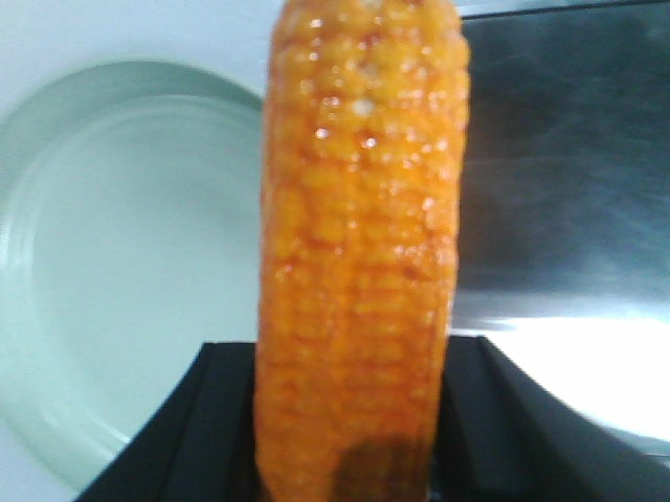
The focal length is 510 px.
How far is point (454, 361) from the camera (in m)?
0.10
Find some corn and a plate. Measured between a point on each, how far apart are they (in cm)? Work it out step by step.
Corn: pixel (366, 104), depth ~ 7.8 cm
Plate: pixel (131, 159), depth ~ 22.8 cm
Offset in the image plane ~ 9.5 cm
Depth offset = 22.8 - 7.8 = 15.0 cm
Total distance = sqrt(offset in the image plane**2 + depth offset**2) = sqrt(9.5**2 + 15.0**2) = 17.8 cm
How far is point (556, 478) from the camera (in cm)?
7.1
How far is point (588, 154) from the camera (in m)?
0.16
